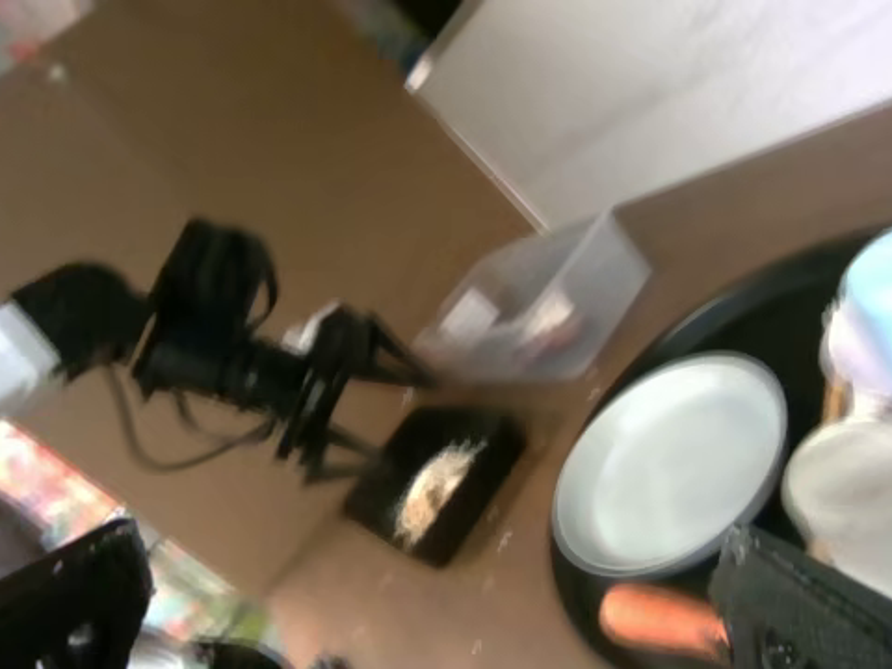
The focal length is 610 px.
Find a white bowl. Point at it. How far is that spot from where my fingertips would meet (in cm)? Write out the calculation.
Where the fingertips would meet: at (430, 553), depth ≈ 9.5 cm
White bowl: at (669, 472), depth ≈ 43.6 cm
Ahead = object depth − fingertip depth = 43.6 − 9.5 = 34.1 cm
Right of the fingertips ≈ 17.3 cm
Down from the fingertips ≈ 6.7 cm
Total distance = √(ahead² + right² + down²) = √(34.1² + 17.3² + 6.7²) = 38.8 cm
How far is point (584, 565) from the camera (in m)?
0.41
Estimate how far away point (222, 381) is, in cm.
43.2
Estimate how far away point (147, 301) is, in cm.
41.5
